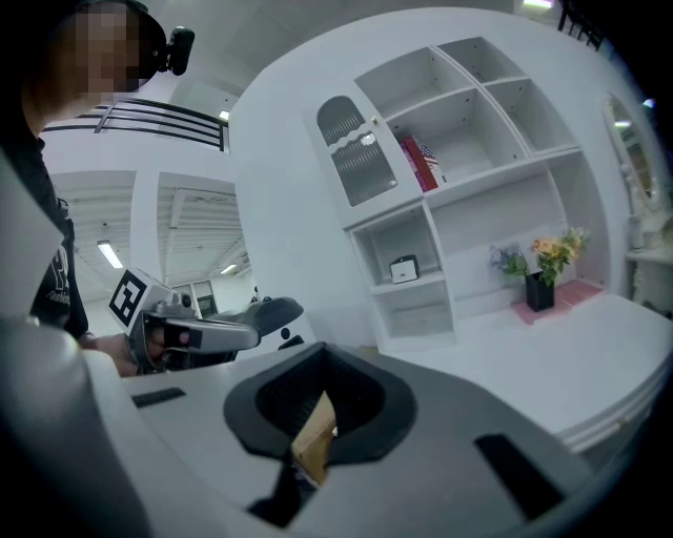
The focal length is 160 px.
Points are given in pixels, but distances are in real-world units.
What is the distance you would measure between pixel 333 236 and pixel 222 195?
181.3 centimetres

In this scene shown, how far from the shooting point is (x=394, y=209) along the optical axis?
482 millimetres

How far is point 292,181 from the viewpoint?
39.94 inches

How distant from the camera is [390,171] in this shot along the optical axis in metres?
0.46

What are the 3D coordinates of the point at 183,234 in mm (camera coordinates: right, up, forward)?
(-2594, 609, 2195)

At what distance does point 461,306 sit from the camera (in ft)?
1.92

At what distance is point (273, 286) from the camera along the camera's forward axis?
1281 millimetres

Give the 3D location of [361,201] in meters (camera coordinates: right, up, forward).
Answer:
(0.109, 0.239, 0.528)

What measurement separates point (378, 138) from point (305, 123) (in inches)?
15.43

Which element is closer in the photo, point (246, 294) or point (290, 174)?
point (290, 174)

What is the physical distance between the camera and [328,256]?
94.9 centimetres

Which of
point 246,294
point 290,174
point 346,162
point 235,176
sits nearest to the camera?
point 346,162

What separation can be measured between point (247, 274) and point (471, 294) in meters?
5.08

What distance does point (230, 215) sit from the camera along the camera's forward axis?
7.771ft

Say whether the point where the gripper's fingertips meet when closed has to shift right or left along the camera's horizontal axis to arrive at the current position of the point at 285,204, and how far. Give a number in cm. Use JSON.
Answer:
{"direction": "left", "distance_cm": 31.6}

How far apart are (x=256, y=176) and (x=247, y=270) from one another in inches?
151.81

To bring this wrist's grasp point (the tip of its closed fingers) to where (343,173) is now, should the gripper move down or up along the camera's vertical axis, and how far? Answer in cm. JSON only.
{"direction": "up", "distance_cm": 41.2}

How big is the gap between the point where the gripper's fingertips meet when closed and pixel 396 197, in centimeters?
50.4

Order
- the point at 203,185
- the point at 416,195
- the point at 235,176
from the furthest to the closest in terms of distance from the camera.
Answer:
the point at 235,176, the point at 203,185, the point at 416,195

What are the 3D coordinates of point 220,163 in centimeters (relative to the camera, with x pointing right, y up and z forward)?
(-119.6, 115.5, 134.1)

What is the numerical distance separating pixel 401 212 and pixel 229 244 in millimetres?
4225

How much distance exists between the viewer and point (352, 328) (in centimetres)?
92.6

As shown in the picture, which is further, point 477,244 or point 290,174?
point 290,174

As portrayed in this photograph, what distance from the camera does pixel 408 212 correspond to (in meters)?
0.51

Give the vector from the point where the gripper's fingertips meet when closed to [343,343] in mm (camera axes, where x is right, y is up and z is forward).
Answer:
(93, -430, 874)

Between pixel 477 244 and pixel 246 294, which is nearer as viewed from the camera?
pixel 477 244

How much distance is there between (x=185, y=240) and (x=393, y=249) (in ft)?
11.60
